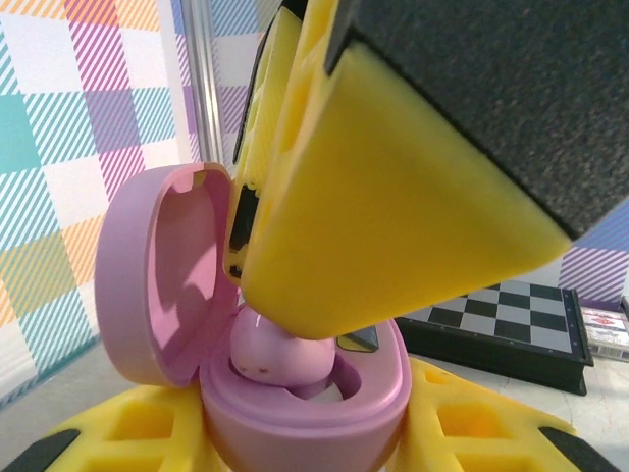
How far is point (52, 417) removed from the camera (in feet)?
1.44

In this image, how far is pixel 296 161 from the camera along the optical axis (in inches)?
1.69

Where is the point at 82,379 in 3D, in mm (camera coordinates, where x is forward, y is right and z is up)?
(496, -295, -183)

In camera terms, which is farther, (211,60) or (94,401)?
(211,60)

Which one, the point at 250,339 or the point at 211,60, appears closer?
the point at 250,339

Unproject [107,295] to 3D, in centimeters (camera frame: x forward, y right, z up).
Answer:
(5.5, -2.9, -0.8)

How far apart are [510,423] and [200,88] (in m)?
0.79

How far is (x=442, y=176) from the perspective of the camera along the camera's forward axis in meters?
0.04

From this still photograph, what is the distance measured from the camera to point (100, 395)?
18.45 inches

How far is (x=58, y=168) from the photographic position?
1.720 feet

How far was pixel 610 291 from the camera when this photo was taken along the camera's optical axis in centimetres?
64.1

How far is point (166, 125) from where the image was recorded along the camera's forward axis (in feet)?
2.32

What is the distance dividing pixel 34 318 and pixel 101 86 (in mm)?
338

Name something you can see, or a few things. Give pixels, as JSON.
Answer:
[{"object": "purple case", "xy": [178, 276]}]

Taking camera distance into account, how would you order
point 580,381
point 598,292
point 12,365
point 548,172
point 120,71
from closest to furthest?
point 548,172
point 580,381
point 12,365
point 120,71
point 598,292

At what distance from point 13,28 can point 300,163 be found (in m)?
0.59

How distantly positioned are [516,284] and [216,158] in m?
0.58

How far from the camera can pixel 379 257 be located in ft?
0.15
